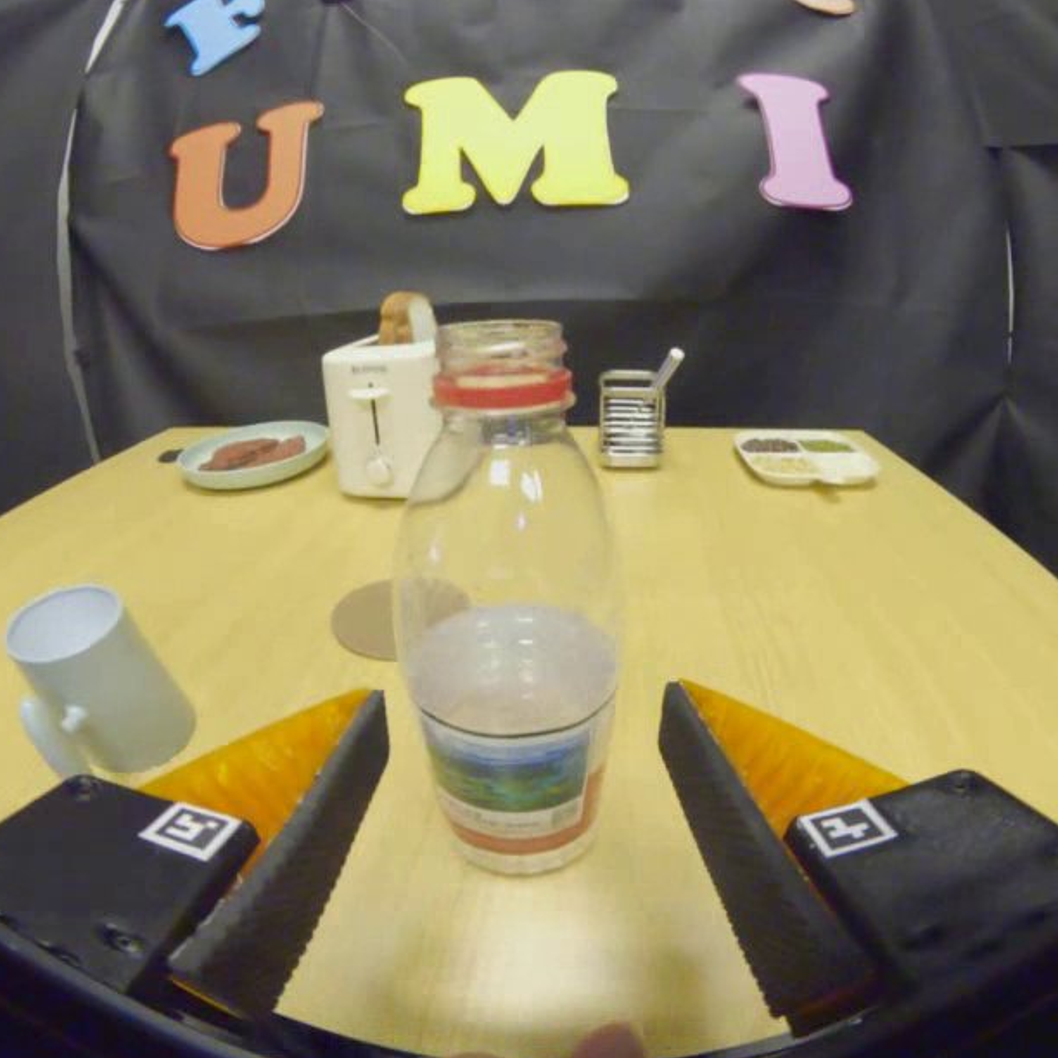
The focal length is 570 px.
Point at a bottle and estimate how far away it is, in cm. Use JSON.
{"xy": [509, 569], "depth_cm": 13.4}
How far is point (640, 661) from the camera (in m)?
0.314
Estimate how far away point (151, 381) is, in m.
0.957
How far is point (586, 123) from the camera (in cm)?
70.5
